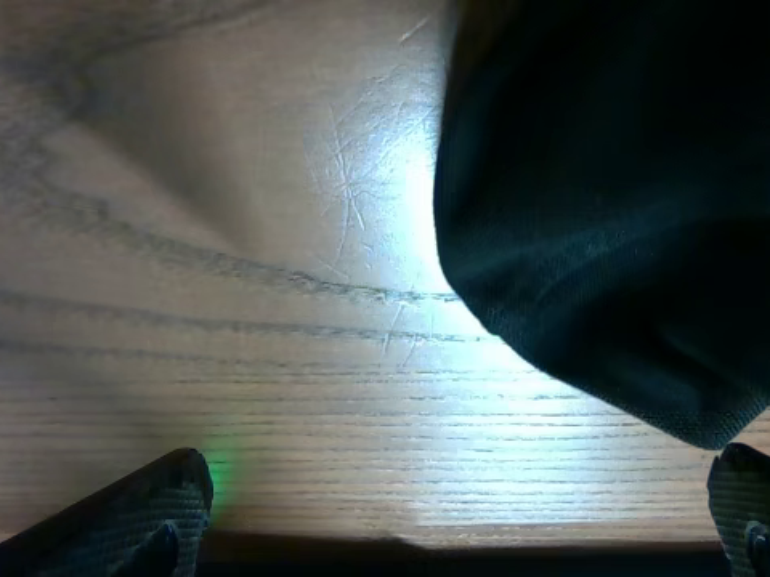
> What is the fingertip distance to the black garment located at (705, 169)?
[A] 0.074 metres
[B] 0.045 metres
A
